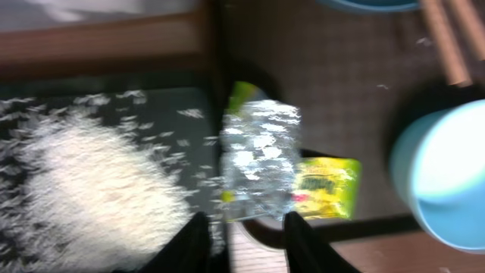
[request] fingertips—the light-blue bowl at <436, 162> distance?
(1) 115 mm
(2) 232 mm
[reply] (2)
